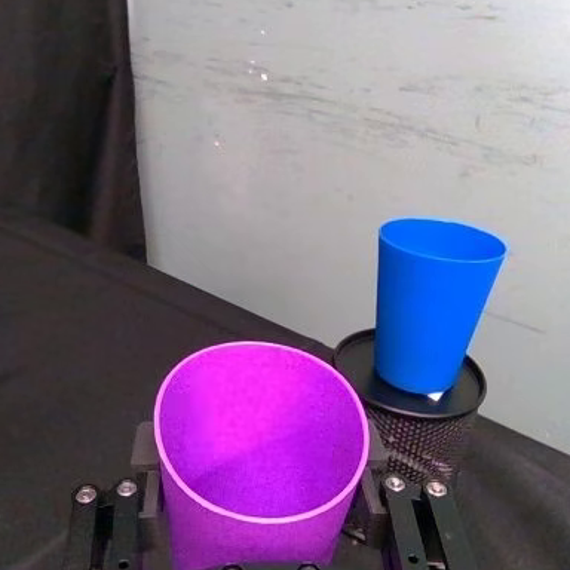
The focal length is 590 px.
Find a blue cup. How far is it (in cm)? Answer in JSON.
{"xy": [440, 266], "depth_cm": 27.8}
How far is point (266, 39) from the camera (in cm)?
79.7
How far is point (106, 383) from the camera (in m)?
0.464
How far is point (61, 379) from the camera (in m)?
0.466
